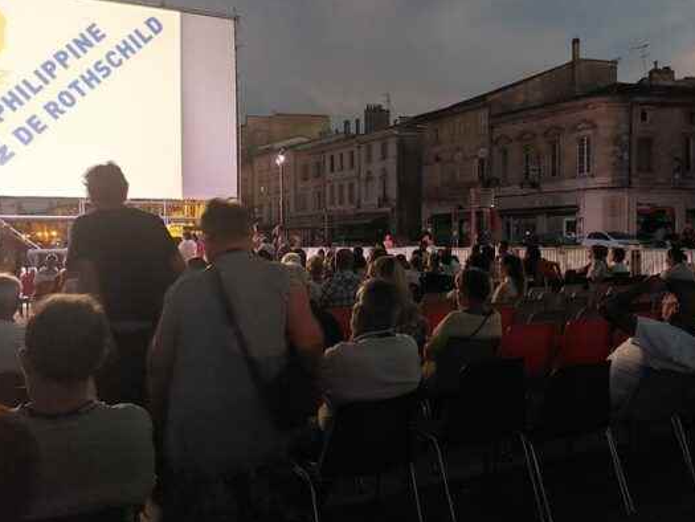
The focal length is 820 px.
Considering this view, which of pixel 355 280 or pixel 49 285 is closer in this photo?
pixel 49 285

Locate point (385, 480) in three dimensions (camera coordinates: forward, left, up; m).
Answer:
(4.93, -0.23, -1.32)

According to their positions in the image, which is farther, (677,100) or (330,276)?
(677,100)

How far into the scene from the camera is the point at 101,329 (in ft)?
7.84

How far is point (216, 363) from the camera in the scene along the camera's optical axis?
2743 millimetres

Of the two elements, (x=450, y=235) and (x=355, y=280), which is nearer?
(x=355, y=280)

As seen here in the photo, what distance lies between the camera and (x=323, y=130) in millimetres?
67420

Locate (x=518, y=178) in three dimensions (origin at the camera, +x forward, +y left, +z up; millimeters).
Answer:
(41679, -8776, 4252)

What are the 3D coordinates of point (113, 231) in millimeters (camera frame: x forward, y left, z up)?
(3388, 948, 121)

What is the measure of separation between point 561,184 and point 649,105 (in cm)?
535

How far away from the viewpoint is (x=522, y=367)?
13.5 ft

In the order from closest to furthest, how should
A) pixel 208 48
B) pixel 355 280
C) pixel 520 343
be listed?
pixel 520 343 < pixel 355 280 < pixel 208 48

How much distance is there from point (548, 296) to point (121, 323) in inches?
227

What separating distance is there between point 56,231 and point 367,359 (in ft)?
36.8

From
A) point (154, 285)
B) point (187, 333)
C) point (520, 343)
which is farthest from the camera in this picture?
point (520, 343)

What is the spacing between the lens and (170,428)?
2.75 meters

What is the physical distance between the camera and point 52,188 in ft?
39.6

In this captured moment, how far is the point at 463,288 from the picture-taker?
16.2ft

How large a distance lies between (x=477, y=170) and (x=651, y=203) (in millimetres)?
10453

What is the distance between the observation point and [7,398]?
388 cm

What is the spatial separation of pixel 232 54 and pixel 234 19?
0.62m

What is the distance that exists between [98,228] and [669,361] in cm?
295

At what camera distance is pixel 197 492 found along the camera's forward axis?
277cm
